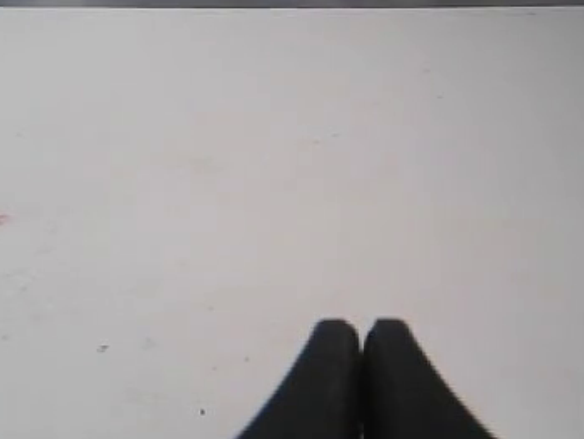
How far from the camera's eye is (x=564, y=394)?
1.095 ft

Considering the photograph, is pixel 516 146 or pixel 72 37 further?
pixel 72 37

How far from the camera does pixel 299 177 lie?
470 mm

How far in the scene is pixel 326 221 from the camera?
43.7 cm

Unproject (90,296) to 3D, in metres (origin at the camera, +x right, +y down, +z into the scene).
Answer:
(-0.095, 0.036, 0.400)

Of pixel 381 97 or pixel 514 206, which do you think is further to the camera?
pixel 381 97

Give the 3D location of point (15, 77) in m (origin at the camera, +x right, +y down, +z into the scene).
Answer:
(-0.190, -0.098, 0.584)

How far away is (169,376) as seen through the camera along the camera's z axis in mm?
356

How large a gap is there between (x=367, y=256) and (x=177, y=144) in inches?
6.15

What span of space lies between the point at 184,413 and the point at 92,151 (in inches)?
8.53

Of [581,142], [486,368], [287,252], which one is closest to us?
[486,368]

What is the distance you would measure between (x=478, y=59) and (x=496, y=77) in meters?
0.03

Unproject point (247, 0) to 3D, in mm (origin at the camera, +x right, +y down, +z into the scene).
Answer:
(-45, -223, 838)

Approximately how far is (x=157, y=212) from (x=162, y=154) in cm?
5.9

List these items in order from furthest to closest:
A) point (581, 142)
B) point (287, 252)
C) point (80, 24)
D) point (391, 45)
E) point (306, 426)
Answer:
point (80, 24) → point (391, 45) → point (581, 142) → point (287, 252) → point (306, 426)

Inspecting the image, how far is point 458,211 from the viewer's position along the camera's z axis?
0.44 meters

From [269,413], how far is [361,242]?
1.090ft

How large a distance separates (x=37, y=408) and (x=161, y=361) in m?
0.05

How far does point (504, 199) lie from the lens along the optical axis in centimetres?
44.2

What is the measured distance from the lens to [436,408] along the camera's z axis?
8.9 cm

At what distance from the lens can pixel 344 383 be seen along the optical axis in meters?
0.10

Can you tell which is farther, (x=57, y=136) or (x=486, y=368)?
(x=57, y=136)

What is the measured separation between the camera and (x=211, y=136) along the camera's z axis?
512 mm
